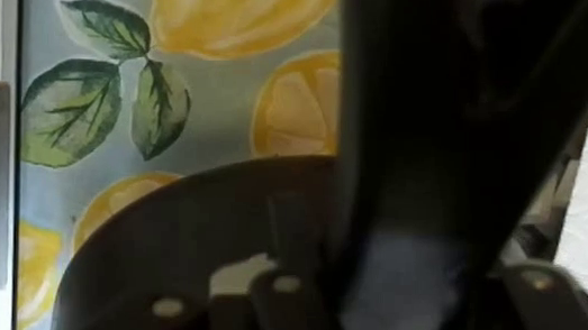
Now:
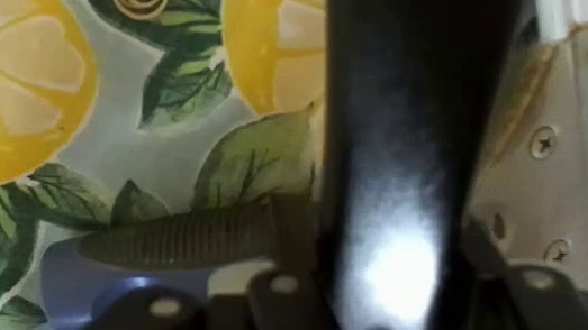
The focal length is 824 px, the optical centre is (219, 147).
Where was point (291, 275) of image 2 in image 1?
on the gripper
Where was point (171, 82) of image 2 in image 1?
out of view
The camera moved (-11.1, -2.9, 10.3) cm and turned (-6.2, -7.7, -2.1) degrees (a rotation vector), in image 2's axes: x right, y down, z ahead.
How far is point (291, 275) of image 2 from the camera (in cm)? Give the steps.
Same point in image 1: it moves with the camera, so can't triangulate
Depth by eye ≈ 13.1 cm
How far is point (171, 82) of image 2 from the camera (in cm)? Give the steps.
Same point in image 1: out of view, so can't triangulate
Depth by eye ≈ 23.7 cm
